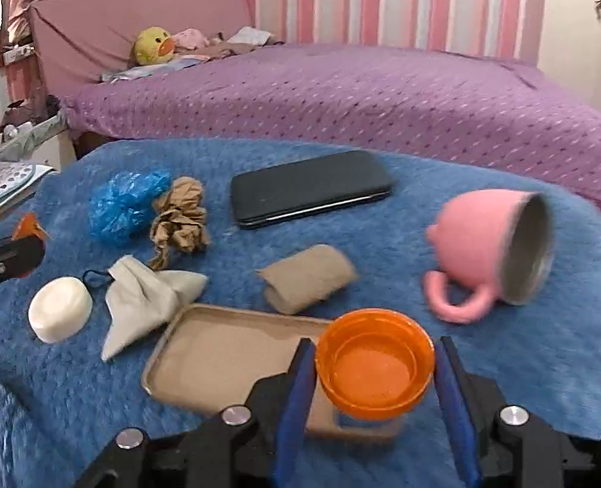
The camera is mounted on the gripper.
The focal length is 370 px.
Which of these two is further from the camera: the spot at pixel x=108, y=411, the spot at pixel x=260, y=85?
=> The spot at pixel x=260, y=85
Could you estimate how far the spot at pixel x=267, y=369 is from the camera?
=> 20.3 cm
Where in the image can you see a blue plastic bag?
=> x=127, y=208
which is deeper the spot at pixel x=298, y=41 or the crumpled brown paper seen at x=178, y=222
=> The spot at pixel x=298, y=41
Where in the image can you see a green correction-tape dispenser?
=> I don't see a green correction-tape dispenser.
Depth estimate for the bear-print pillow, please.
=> I can't answer that: there isn't a bear-print pillow in the photo.
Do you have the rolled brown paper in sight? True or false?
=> True
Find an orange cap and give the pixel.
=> x=375, y=370
